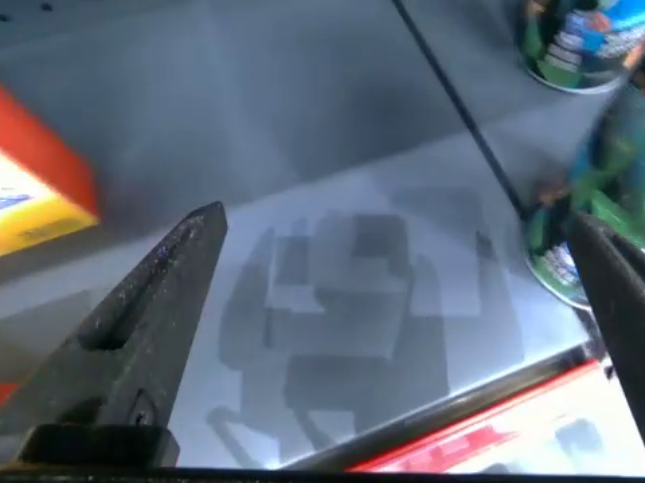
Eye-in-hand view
The distance between the lens and the spot at (520, 227) is 8 in.
The picture puts the spot at (491, 309) at a depth of 8 in.
The depth of the spot at (378, 204) is 9 in.
Comparing the spot at (16, 156) and the spot at (102, 260), the more distant object is the spot at (102, 260).
As for the spot at (350, 196) and the spot at (460, 376), the farther away is the spot at (350, 196).
The real-world distance between the spot at (378, 204) and the spot at (16, 156) is approximately 6 in.
In the real scene, the spot at (491, 309) and the spot at (102, 260) are separated by 7 in, point to point.
